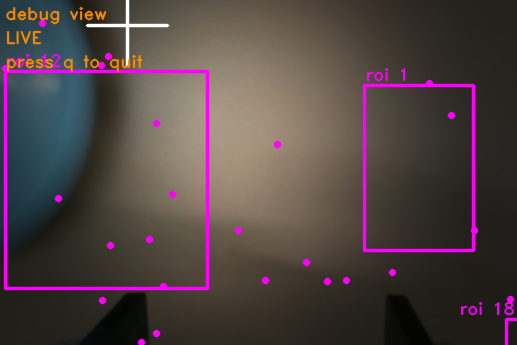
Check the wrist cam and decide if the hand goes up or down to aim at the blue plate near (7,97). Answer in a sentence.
Go up.
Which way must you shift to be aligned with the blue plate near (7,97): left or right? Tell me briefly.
Looks like left.
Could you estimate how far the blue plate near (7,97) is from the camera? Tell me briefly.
Around 22.2 cm.
